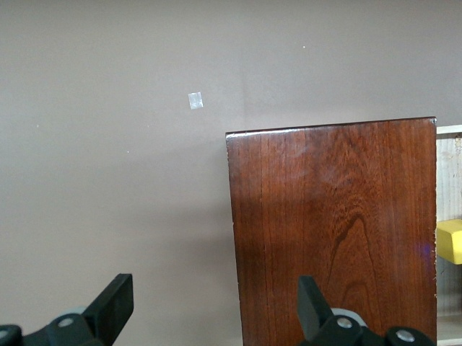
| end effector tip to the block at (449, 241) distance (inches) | 15.9 |
